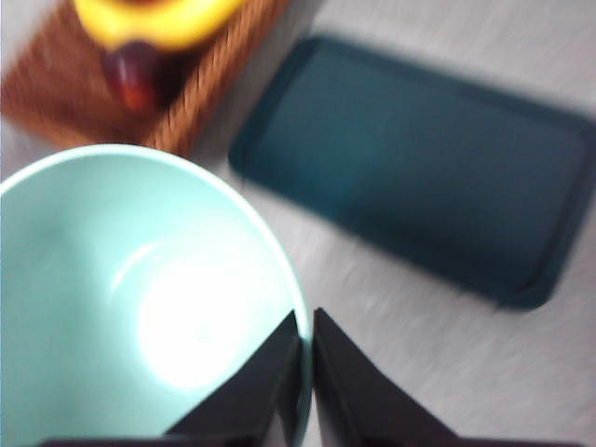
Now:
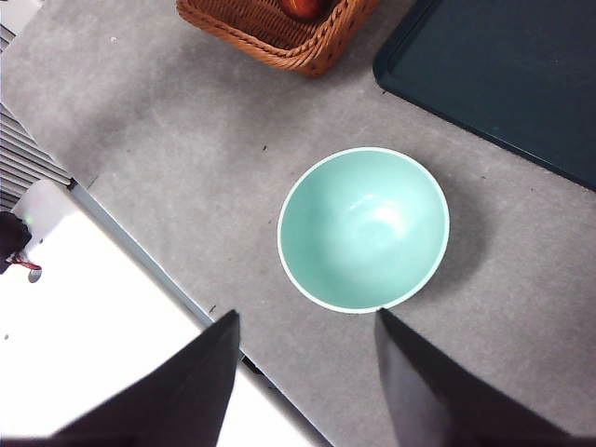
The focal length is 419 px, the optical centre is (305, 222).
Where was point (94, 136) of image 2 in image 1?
out of view
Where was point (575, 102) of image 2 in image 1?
[426, 186]
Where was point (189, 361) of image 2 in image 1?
on the gripper
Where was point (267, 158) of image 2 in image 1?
hidden
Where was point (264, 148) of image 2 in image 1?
hidden
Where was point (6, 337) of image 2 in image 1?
out of view
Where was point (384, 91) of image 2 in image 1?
[243, 178]
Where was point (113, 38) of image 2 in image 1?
out of view
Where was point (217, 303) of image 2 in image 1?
out of view
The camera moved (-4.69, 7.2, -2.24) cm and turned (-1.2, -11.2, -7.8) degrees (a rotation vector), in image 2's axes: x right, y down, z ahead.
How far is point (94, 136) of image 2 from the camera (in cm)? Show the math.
In image 1: out of view, so can't triangulate
Depth by eye ≈ 49.3 cm
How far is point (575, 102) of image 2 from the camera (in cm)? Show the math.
In image 1: (426, 186)
Lens distortion: small
Without the rotation = (426, 186) rotated by (1.2, 11.2, 7.8) degrees = (526, 198)
Disparity in y = 198 - 102 = 96 px
Pixels from centre = 198 - 222 = -24 px
Depth = (focal length × move down - pixels from centre × move ahead) / disparity = (419 × 7.2 - (-24) × (-2.24)) / 96 = (3016.8 - 53.76) / 96 = 2963.04 / 96 = 30.9 cm
